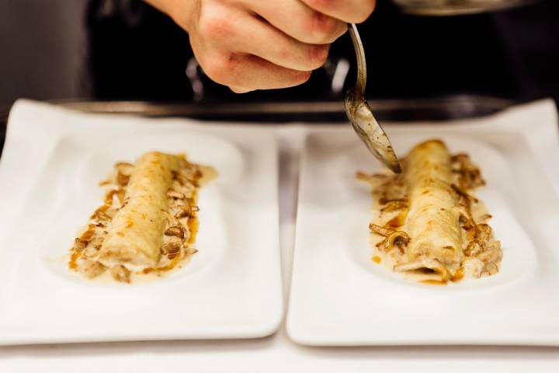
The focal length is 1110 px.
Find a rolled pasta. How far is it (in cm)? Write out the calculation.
Position in the image: (140, 215)
Edges: (123, 265), (162, 153)
Size in the image = √((162 − 123)² + (265 − 153)²) = 119 px
Actual size ≈ 8.6 cm
Distance = focal length × actual size / size in the image = 1110 × 8.6 / 119 = 80.2 cm
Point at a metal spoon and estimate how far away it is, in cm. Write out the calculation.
Position in the image: (366, 113)
Edges: (348, 25), (392, 171)
Size in the image = √((392 − 348)² + (171 − 25)²) = 152 px
Actual size ≈ 11.6 cm
Distance = focal length × actual size / size in the image = 1110 × 11.6 / 152 = 84.7 cm
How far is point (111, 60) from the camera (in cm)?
109.6
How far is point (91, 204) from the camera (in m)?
0.853
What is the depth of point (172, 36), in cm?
107.4
